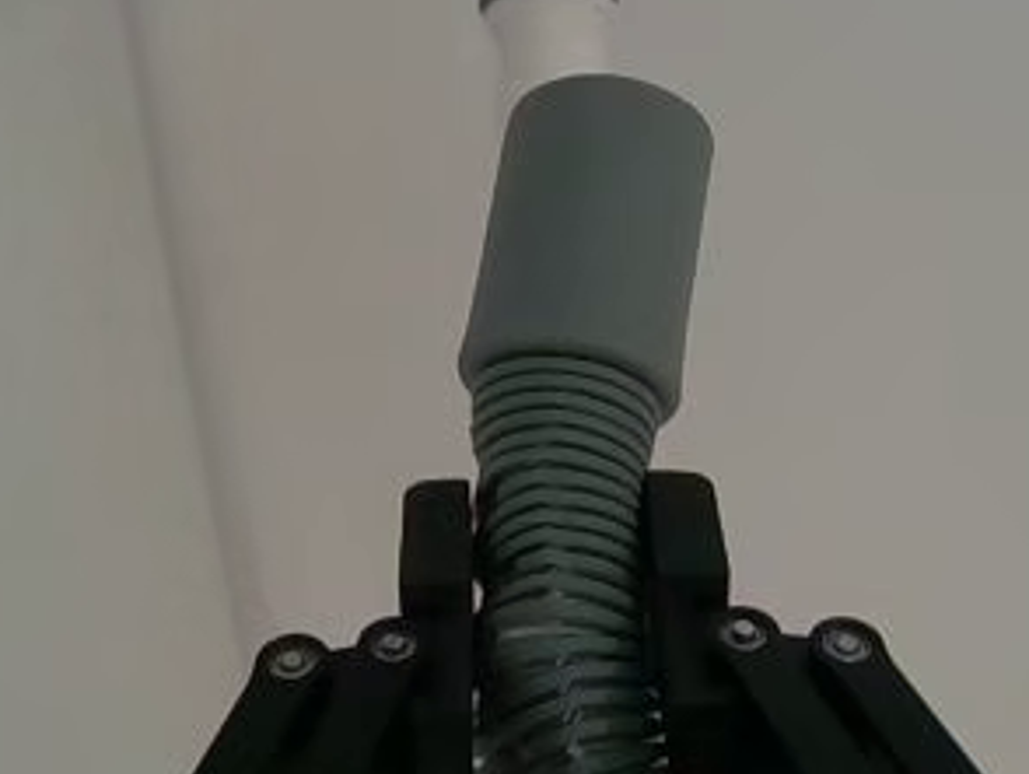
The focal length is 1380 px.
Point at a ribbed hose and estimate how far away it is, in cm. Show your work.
Pixel: (565, 429)
Opposite edges: (486, 585), (640, 583)
Apparent size = √((640 - 486)² + (585 - 583)²) = 154 px
Actual size ≈ 1.8 cm
Depth = focal length × actual size / apparent size = 1380 × 1.8 / 154 = 16.1 cm
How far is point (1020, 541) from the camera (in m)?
0.48
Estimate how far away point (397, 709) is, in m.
0.14
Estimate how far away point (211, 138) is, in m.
0.54
